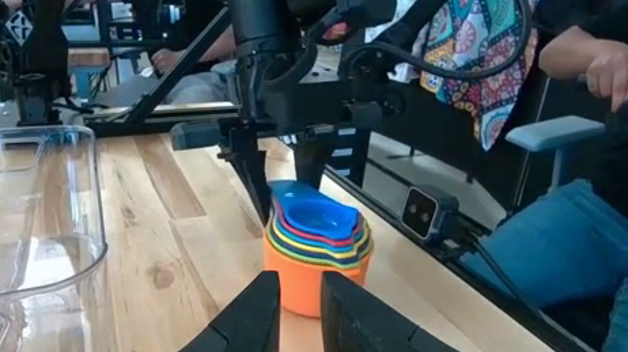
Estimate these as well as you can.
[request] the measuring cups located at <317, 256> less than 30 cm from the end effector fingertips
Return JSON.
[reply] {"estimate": true}
